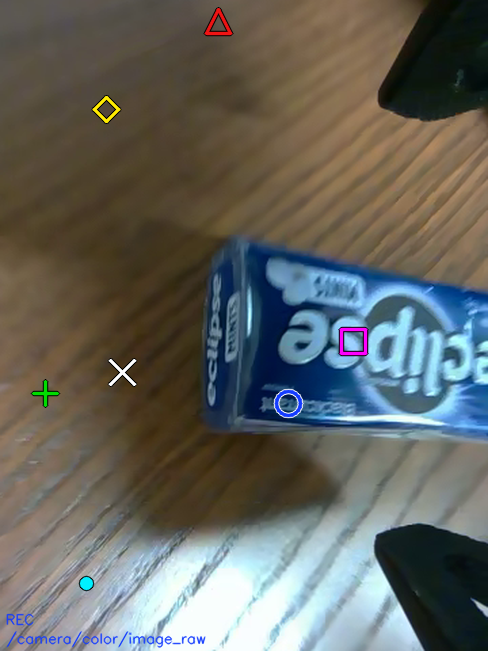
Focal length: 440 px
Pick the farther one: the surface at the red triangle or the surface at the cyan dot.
the surface at the red triangle
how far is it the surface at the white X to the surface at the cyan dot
roughly 4.2 cm
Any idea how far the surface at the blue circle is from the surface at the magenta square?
roughly 2.0 cm
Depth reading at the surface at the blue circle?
roughly 8.4 cm
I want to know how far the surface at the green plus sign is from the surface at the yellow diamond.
roughly 6.9 cm
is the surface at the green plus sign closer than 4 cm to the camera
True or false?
false
